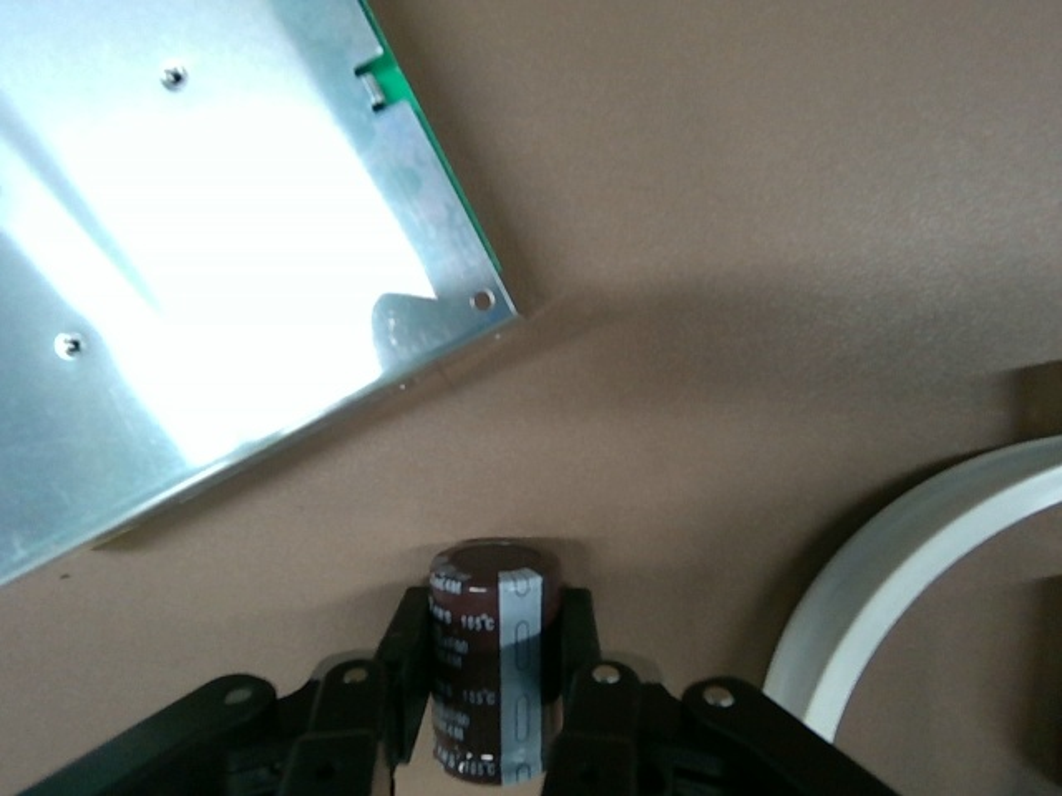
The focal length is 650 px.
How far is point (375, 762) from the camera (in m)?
0.089
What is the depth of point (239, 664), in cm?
16.8
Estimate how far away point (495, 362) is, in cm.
15.9
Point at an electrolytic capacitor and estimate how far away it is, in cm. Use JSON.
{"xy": [488, 654], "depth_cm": 13.8}
